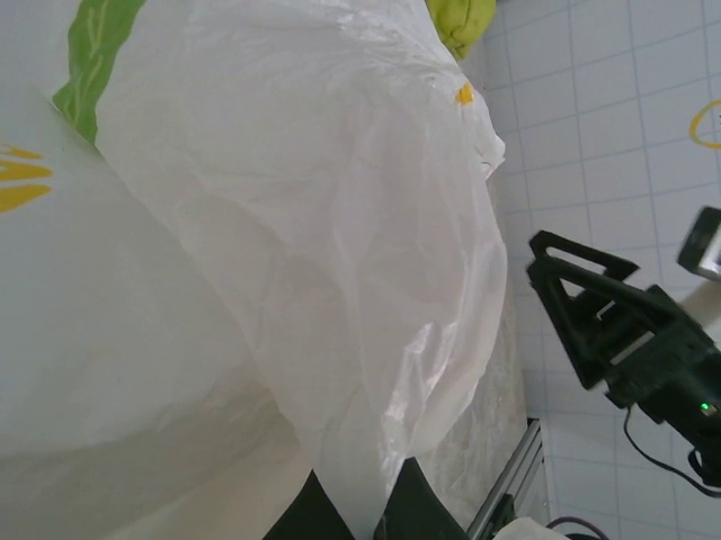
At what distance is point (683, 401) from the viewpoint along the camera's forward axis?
268mm

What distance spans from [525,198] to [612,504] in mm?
529

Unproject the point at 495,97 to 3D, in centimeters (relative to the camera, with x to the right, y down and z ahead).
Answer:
(23.1, -29.8, 74.8)

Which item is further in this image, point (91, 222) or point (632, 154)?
point (632, 154)

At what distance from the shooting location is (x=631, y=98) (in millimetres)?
644

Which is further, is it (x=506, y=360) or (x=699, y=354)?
(x=506, y=360)

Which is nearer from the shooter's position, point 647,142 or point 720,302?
point 720,302

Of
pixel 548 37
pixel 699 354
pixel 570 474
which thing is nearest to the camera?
pixel 699 354

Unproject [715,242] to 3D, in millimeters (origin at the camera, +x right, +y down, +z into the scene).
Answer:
(214, -18, 262)

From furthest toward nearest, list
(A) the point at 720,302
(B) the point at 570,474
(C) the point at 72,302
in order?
(B) the point at 570,474 > (A) the point at 720,302 > (C) the point at 72,302

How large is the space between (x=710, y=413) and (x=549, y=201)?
50.8 cm

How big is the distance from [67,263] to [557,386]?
0.747 metres

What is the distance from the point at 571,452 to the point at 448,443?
0.413m

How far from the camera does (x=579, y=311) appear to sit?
26.7 cm

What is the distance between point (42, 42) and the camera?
0.177 metres

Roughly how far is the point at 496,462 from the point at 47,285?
56.4 centimetres

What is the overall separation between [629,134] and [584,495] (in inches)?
23.38

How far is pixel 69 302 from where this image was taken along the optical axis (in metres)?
0.190

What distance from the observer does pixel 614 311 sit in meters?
0.254

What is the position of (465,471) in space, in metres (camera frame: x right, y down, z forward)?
(0.120, 0.225, 0.494)

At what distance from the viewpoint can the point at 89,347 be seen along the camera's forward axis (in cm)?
19.6

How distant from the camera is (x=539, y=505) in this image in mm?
734

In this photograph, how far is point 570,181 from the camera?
2.297 feet
